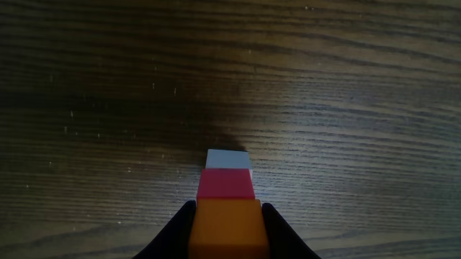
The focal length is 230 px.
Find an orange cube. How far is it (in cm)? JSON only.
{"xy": [227, 233], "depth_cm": 7.8}
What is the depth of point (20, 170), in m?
0.151
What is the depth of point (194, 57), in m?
0.135
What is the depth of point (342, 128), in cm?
14.8
